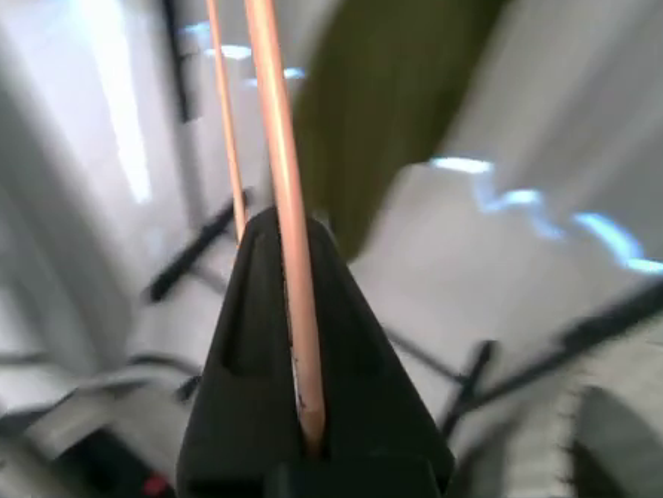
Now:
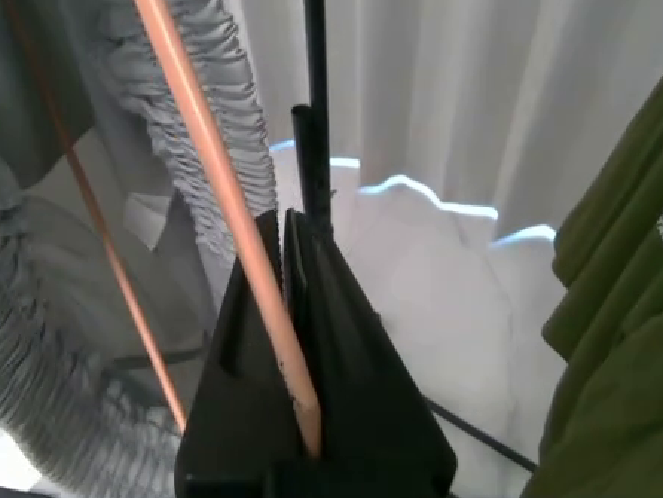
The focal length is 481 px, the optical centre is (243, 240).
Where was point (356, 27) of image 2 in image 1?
out of view
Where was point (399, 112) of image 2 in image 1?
[281, 4]
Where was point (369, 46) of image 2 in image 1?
out of view
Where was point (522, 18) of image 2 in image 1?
out of view
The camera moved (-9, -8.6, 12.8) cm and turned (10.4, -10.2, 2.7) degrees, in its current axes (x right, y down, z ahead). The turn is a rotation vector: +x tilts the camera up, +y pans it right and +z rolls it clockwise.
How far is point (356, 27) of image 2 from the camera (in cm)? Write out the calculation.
In image 1: out of view, so can't triangulate
Depth ~ 119.7 cm
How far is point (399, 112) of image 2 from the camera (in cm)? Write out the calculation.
In image 1: (281, 4)
Lens distortion: small
Without the rotation = (281, 4) rotated by (-10.4, 10.2, -2.7) degrees = (355, 96)
Disparity in x = 355 - 399 = -44 px
Pixels from centre = 355 - 243 = 112 px
Depth = (focal length * move right - pixels from centre * move ahead) / disparity = (481 * (-9) - 112 * 12.8) / (-44) = (-4329 - 1433.6) / (-44) = -5762.6 / (-44) = 131.0 cm
